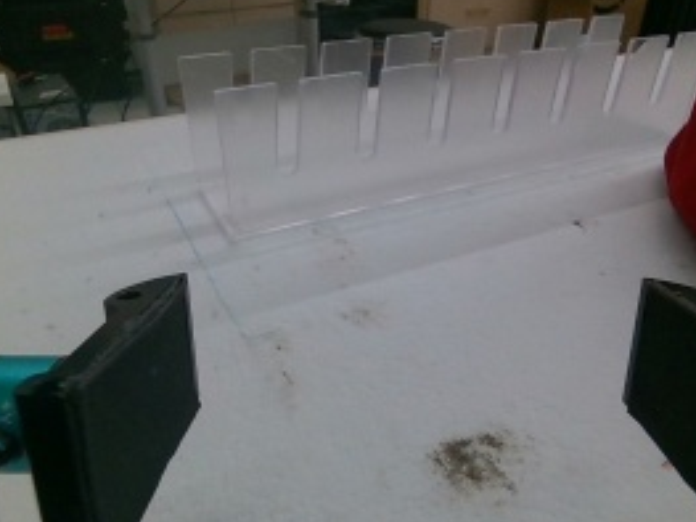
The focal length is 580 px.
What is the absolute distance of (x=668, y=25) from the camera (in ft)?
7.64

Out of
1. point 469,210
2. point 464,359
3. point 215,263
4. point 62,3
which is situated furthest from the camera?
point 62,3

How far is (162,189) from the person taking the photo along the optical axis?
313 millimetres

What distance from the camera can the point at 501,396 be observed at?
0.18m

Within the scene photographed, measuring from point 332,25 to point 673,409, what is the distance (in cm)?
229.7

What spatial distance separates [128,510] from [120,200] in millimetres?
254

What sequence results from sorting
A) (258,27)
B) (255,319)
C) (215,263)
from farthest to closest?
1. (258,27)
2. (215,263)
3. (255,319)

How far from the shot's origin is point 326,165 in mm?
264

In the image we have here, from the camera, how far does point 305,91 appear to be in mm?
243

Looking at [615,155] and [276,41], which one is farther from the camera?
[276,41]

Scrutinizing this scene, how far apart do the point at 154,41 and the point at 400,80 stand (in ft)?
5.47

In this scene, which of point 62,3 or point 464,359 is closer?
point 464,359

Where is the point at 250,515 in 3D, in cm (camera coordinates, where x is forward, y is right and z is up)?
(14.5, -2.5, -6.5)

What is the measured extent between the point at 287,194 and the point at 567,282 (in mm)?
128

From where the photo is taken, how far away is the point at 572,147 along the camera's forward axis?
1.075ft

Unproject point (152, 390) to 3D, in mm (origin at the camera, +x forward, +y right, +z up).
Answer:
(83, -28, -19)

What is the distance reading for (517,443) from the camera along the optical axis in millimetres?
164

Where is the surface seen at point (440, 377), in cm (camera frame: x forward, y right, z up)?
(18.8, 3.1, -3.8)

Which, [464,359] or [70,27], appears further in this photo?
[70,27]

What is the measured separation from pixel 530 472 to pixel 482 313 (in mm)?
72

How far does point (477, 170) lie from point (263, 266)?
0.431ft

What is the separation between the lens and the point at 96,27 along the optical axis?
2.49 meters

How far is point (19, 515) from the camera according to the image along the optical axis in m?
0.14
